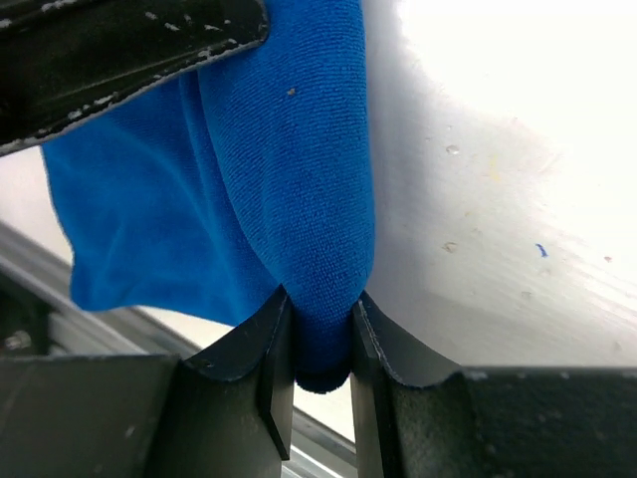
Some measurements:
Robot self-check: advance 0.052 metres in gripper direction; still short of the blue cloth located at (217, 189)? Answer yes or no.
No
how far sideways is the blue cloth from the tool tip
Left 0.043 metres
